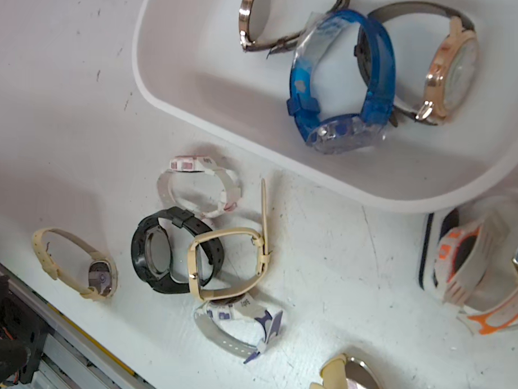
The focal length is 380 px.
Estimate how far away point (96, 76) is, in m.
0.397
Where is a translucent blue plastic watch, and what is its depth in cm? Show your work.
Position in the image: (348, 132)
Opposite edges: (290, 75), (394, 89)
Apparent size = √((394 − 290)² + (89 − 75)²) = 105 px
True size ≈ 6.6 cm
Distance = focal length × true size / apparent size = 380 × 6.6 / 105 = 23.9 cm
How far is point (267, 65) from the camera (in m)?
0.289
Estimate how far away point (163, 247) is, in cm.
31.4
